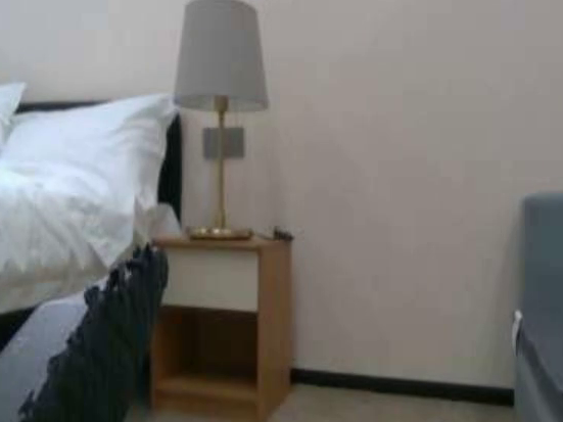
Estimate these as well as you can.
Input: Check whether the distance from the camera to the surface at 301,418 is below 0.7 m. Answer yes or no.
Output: No
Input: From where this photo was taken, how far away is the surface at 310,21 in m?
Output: 1.93 m
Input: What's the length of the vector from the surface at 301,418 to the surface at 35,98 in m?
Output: 1.58 m
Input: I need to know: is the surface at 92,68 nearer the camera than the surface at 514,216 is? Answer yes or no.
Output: No
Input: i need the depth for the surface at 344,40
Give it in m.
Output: 1.89 m
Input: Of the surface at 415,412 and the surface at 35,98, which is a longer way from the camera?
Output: The surface at 35,98
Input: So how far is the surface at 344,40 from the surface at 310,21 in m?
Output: 0.15 m
